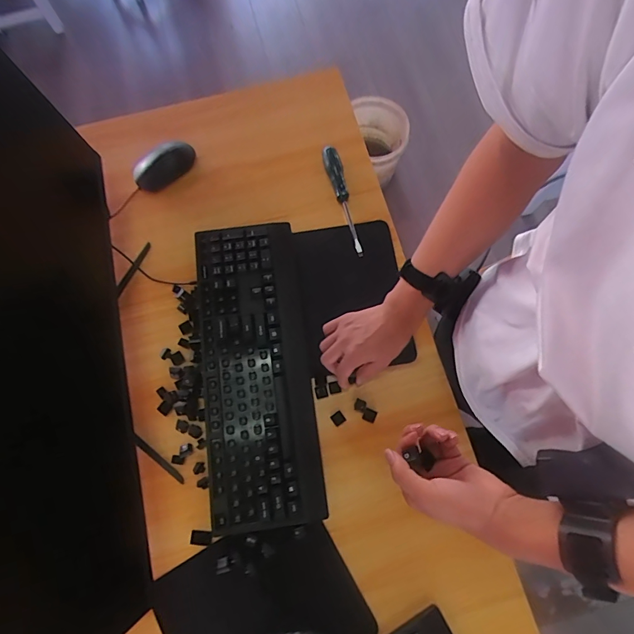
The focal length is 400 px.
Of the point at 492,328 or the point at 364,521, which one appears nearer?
the point at 492,328

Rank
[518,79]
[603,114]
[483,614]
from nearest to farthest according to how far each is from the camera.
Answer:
[603,114], [518,79], [483,614]

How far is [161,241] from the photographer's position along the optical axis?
0.651 m

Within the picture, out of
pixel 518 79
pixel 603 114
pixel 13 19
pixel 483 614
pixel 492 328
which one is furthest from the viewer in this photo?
pixel 13 19

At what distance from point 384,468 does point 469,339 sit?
224 mm

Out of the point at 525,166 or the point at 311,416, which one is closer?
the point at 525,166

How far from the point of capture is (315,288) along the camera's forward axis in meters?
0.613

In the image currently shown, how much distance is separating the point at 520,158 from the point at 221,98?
53.8 centimetres

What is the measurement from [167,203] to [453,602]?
28.07 inches

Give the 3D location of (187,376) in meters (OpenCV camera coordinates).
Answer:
(-0.189, 0.087, 0.587)

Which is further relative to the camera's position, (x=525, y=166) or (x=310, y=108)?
(x=310, y=108)

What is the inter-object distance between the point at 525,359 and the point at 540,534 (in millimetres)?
149

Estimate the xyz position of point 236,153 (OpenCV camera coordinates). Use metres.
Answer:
(-0.140, -0.285, 0.701)

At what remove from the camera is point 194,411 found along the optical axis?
577 millimetres

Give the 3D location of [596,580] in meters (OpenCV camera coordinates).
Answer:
(0.201, 0.189, 0.288)

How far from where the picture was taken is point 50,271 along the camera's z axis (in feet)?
2.198

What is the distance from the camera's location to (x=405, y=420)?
0.572m

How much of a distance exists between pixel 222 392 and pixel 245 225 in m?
0.266

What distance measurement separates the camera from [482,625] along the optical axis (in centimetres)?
50.2

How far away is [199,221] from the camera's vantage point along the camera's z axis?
661 mm

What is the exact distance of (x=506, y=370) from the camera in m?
0.403

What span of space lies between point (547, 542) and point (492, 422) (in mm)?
170

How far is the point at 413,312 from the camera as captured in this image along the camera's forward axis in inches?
20.05
